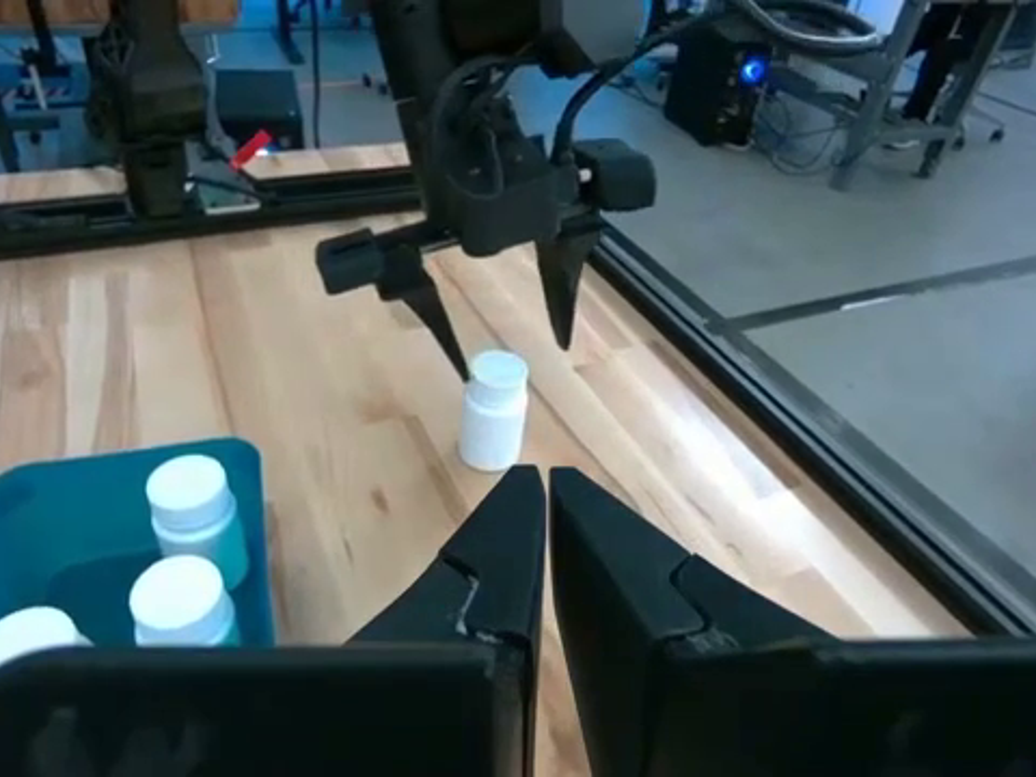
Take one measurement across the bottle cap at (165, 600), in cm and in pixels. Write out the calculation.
Real span ≈ 3.8 cm
Opposite edges: (130, 600), (229, 600)
Span in the image = 229 - 130 = 99 px
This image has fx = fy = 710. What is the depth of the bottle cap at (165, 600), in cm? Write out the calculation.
Depth = focal length * real span / span in the image = 710 * 3.8 / 99 = 27.3 cm
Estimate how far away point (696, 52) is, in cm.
341.5
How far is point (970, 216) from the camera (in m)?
3.052
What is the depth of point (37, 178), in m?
0.704
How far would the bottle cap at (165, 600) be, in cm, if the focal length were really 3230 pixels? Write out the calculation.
Depth = focal length * real span / span in the image = 3230 * 3.8 / 99 = 124.0 cm
